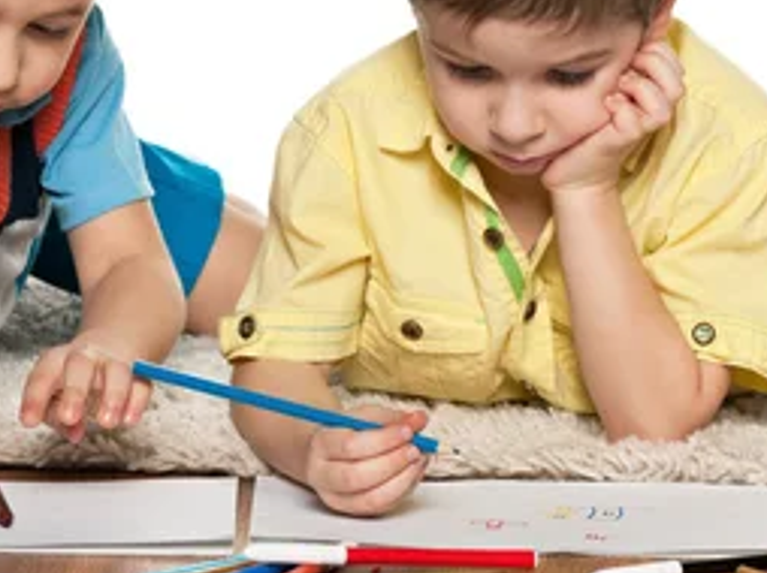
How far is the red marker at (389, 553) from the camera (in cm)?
156.0
